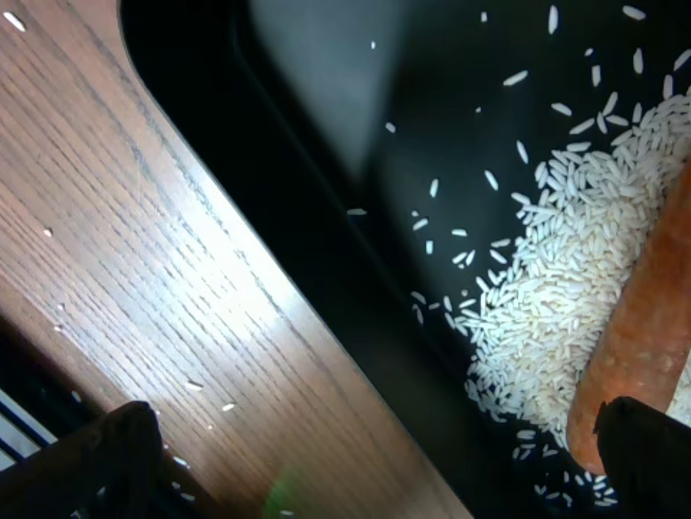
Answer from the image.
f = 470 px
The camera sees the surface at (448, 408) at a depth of 17.7cm.
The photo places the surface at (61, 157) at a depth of 17.6cm.
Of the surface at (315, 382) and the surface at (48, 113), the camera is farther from the surface at (315, 382).
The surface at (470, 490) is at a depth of 17.0cm.
